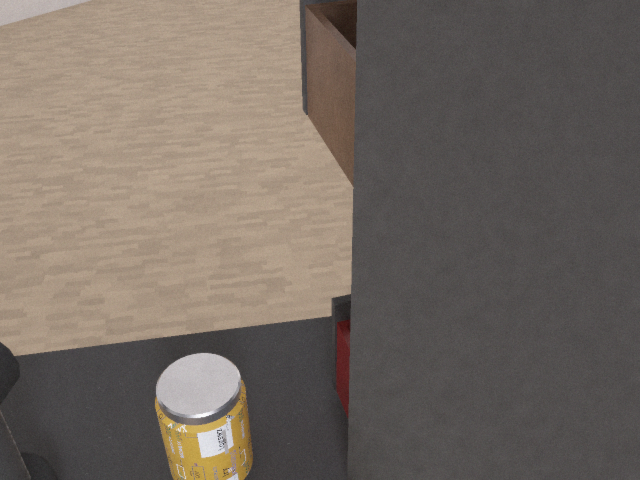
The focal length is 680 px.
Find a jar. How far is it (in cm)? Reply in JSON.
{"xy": [204, 419], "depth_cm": 63.6}
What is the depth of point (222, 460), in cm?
67.4
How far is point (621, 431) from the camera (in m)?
0.238
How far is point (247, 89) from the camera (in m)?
3.056
